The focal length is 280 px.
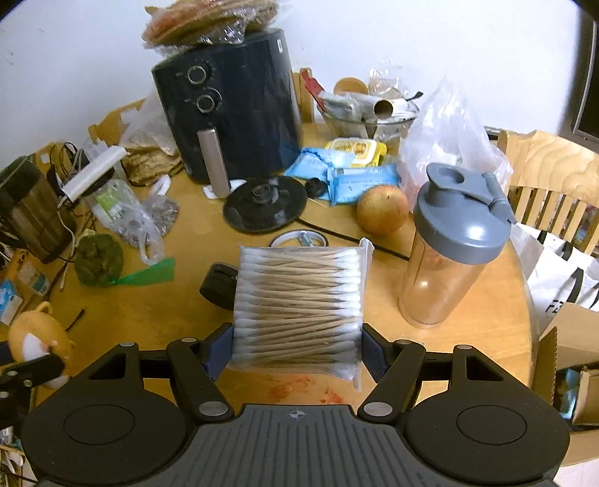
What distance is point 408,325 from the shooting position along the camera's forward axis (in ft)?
1.082

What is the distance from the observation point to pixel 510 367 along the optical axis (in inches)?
10.49

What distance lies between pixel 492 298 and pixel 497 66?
0.721 metres

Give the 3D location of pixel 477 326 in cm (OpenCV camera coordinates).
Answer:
(24.0, 8.7, 31.0)

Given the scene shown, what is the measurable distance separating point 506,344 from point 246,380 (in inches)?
13.51

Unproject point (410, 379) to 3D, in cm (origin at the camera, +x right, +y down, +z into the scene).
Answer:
(3.1, 3.2, 6.8)

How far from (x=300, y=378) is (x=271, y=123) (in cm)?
42.2

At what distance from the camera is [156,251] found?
452 mm

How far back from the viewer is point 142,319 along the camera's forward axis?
1.252ft

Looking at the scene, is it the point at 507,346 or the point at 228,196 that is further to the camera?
the point at 228,196

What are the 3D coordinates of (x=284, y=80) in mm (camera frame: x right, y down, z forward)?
(-22, -332, 440)

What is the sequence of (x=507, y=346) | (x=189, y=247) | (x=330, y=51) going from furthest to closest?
(x=330, y=51)
(x=189, y=247)
(x=507, y=346)

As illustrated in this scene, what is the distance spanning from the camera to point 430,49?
0.528 meters

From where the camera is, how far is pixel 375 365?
0.100 metres

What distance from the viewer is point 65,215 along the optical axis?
0.534 m

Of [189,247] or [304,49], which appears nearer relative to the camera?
[189,247]

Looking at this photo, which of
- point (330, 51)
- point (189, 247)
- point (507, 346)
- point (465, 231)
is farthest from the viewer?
point (330, 51)

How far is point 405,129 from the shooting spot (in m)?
0.480

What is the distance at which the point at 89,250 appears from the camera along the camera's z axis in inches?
16.98

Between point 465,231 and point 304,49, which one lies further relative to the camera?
point 304,49

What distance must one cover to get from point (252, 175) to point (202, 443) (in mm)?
534

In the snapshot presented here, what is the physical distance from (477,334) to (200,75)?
0.554 meters

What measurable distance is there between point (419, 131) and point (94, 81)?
102.9cm
